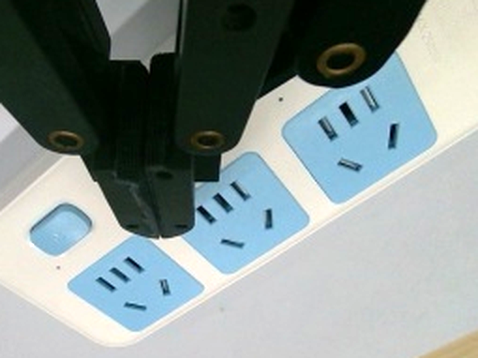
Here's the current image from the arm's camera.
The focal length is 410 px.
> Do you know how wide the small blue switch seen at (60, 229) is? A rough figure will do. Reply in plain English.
I'd estimate 12 millimetres.
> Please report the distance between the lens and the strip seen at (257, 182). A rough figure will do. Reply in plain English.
Looks like 116 millimetres.
